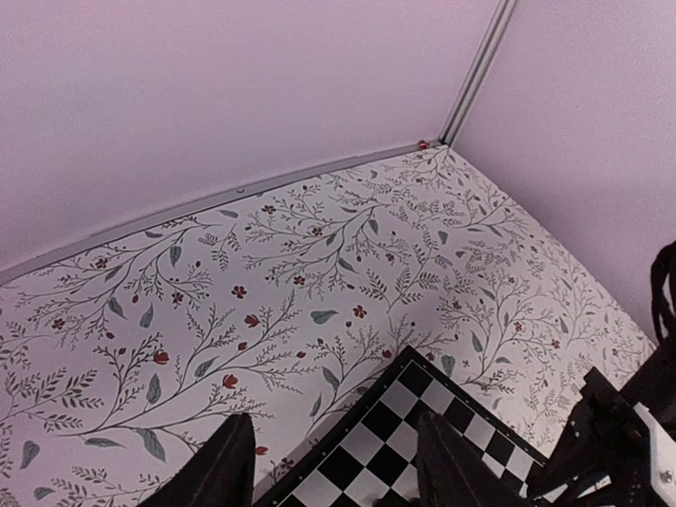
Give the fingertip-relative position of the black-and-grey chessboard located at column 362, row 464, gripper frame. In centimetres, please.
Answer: Right: 2.5 cm; down: 21.2 cm; forward: 11.2 cm
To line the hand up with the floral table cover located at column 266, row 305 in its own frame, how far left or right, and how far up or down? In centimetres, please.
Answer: Left: 7.8 cm; down: 14.1 cm
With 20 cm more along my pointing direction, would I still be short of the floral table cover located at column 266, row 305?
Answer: Yep
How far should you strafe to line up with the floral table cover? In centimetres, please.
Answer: Left: 7.8 cm
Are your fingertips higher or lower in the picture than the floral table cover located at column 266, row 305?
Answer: Lower
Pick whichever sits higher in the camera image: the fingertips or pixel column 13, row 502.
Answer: The fingertips
